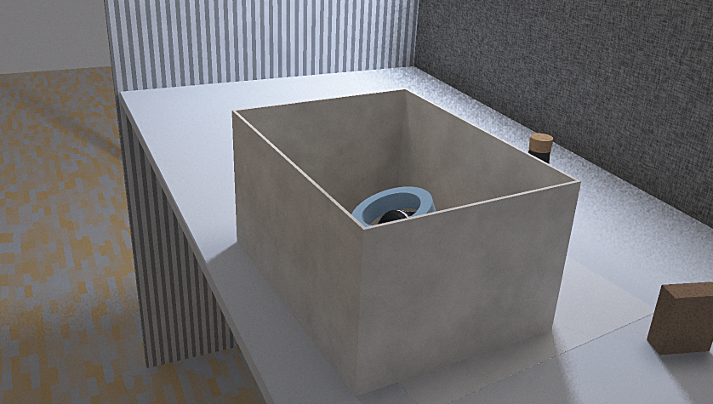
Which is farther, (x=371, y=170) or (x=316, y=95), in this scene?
(x=316, y=95)

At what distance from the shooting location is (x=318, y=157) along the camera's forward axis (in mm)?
1135

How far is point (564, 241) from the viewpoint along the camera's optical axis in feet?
2.907

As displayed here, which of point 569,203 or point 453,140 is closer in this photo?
point 569,203

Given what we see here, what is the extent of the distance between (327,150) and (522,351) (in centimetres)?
44.3

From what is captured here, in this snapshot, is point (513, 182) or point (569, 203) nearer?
point (569, 203)

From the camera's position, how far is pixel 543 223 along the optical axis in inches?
33.53

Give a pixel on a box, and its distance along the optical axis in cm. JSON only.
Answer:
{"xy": [684, 318], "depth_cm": 89.0}

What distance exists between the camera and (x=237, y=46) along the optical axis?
186.7 cm

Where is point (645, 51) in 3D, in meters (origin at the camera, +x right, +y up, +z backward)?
(0.537, 0.280, -1.316)

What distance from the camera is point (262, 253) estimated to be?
3.367ft

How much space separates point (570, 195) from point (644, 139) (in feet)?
1.919

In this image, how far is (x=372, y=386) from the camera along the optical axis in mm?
825

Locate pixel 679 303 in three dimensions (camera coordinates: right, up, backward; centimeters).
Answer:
(40.0, -12.6, -87.7)

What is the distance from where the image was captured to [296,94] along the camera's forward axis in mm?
1824

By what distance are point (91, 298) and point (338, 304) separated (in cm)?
192.0

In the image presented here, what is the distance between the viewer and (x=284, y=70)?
1950mm

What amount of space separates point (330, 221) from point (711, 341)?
529mm
